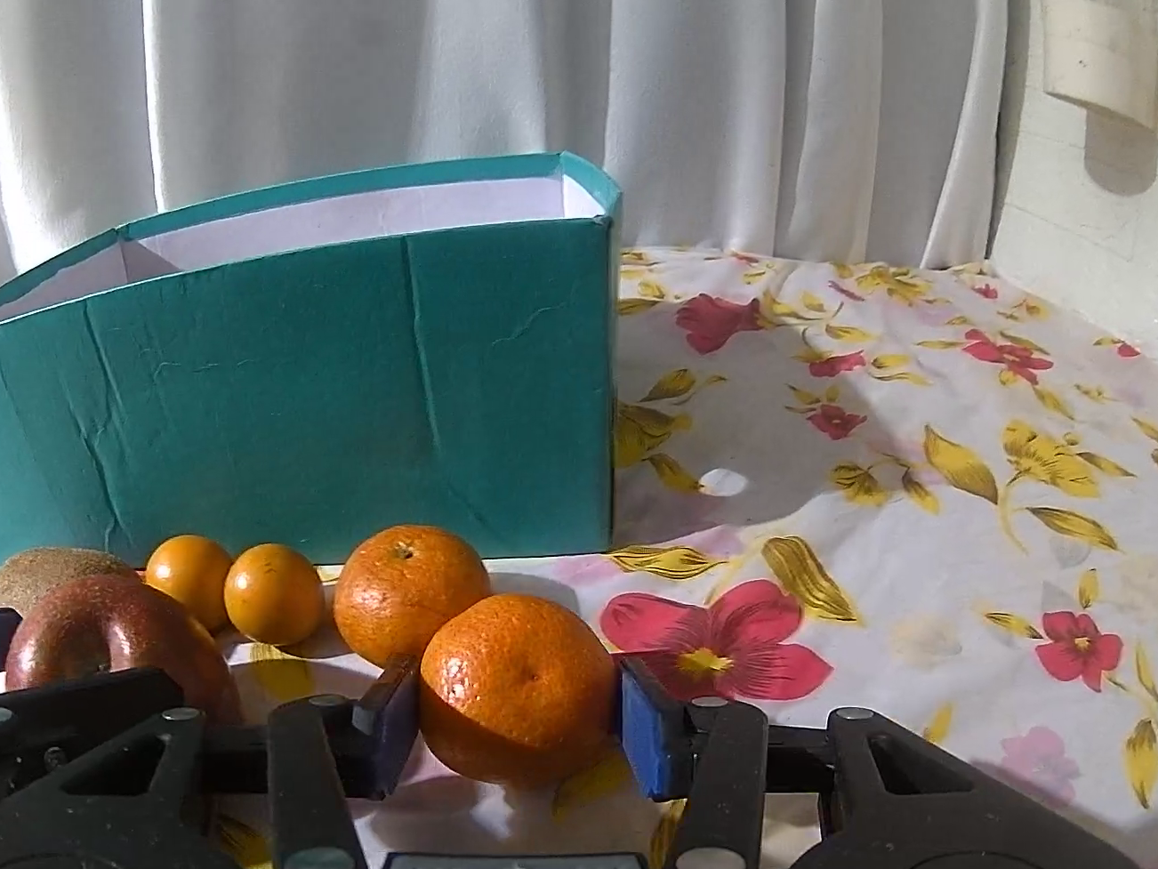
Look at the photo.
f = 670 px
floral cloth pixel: <907, 483>
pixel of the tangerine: <516, 687>
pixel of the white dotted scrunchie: not in frame
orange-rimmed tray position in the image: no orange-rimmed tray in this image
